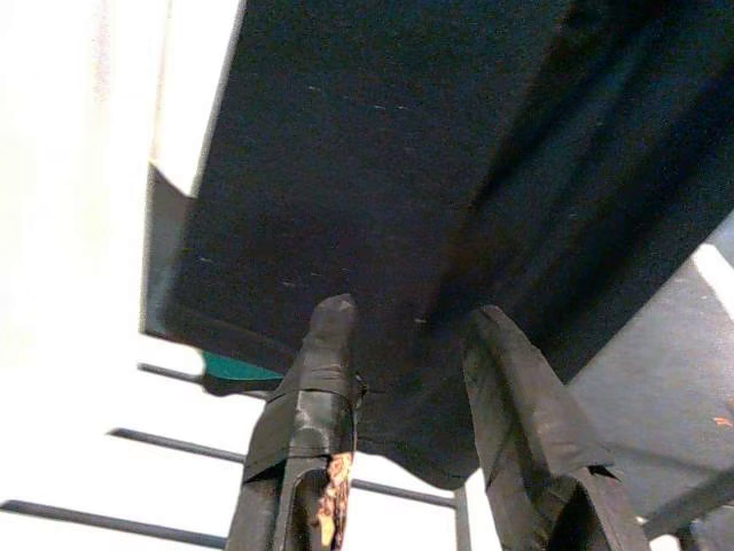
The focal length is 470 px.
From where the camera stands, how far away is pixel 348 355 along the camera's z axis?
0.255 feet

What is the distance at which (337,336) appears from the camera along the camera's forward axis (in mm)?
80

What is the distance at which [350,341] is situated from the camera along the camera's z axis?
0.08m

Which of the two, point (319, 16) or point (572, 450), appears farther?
point (319, 16)

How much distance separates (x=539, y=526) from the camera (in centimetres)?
6.4

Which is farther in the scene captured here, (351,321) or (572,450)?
(351,321)

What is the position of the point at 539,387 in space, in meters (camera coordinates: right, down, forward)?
(0.026, 0.018, 0.071)

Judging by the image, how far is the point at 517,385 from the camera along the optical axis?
7.2 centimetres

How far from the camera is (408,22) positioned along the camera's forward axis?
0.10 m

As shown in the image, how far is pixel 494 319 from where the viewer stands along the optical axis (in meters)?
0.09

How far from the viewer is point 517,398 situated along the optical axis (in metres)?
0.07

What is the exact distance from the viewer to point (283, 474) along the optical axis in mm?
60

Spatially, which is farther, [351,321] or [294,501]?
[351,321]

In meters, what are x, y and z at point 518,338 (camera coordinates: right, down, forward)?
(0.027, 0.012, 0.083)

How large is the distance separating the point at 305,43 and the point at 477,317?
0.07 m

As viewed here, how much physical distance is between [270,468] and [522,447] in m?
0.04

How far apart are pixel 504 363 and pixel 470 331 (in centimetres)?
1.7

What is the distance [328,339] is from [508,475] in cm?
3.5

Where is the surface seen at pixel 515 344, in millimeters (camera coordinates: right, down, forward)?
(26, 13, 80)

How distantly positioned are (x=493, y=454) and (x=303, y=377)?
0.03 m
